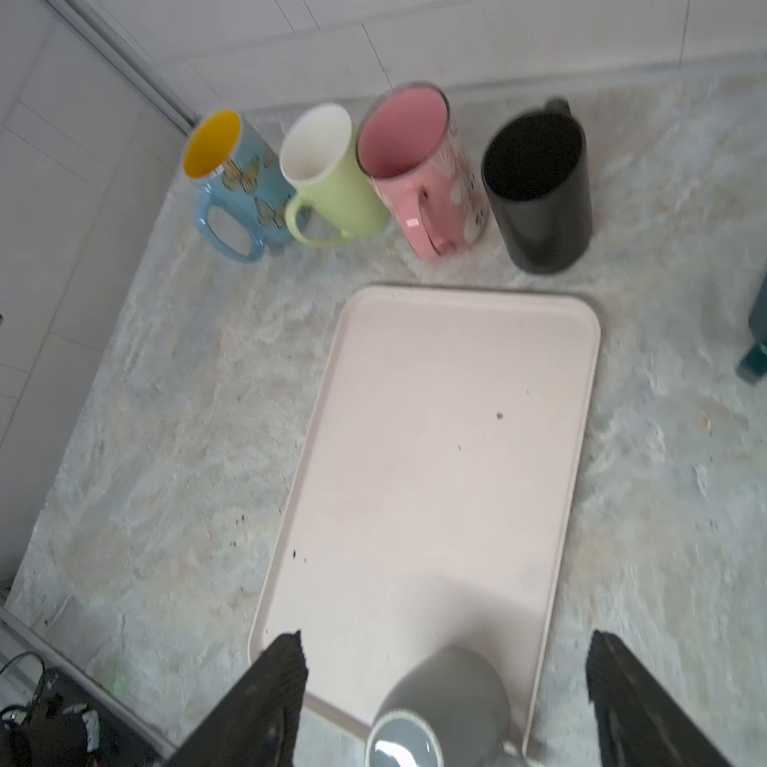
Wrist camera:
(1) In the camera view, which side of the black mug at (535, 163), right or left, faces toward the gripper?
Solution: left
(2) If a tool sits on the left side of the black mug at (535, 163) in the camera's view and pushes it sideways, will the black mug at (535, 163) move away from the gripper?
Solution: yes
